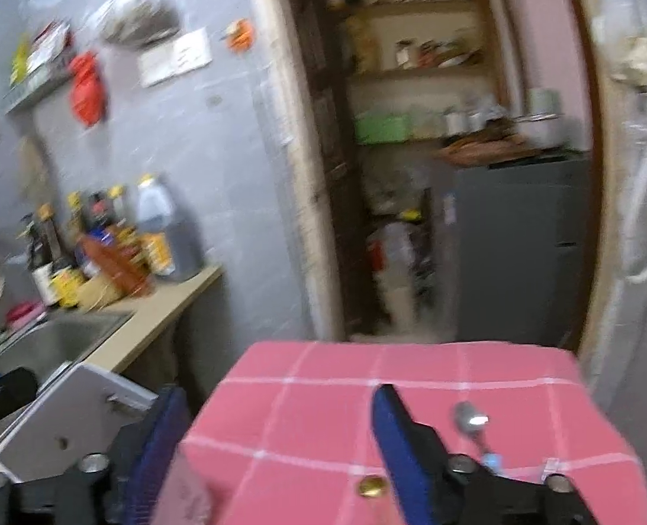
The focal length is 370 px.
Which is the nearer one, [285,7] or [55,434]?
[55,434]

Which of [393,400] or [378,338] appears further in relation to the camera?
[378,338]

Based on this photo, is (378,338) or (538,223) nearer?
(538,223)

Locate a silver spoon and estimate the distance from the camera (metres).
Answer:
[470, 421], 0.315 metres

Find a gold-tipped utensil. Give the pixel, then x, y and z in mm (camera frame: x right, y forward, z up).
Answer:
(373, 487), at (52, 284, -201)

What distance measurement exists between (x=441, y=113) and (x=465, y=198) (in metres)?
0.988

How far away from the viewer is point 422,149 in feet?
6.092

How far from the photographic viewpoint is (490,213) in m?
1.011

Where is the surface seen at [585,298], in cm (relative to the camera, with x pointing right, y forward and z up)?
(68.9, 76.8, -7.2)

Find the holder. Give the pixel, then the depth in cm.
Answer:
[77, 421], 21.4 cm

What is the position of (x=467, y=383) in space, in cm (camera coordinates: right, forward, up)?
(16.2, 36.5, -12.8)

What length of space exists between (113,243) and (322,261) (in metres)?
0.527

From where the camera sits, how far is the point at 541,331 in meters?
1.125

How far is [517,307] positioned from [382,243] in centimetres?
71.5

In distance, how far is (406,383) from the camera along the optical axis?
1.259 feet

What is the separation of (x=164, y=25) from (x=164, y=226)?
454 mm

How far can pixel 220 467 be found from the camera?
0.323 m

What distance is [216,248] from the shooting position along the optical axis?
2.746 feet

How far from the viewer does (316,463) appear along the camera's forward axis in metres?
0.318

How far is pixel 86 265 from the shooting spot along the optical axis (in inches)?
29.36
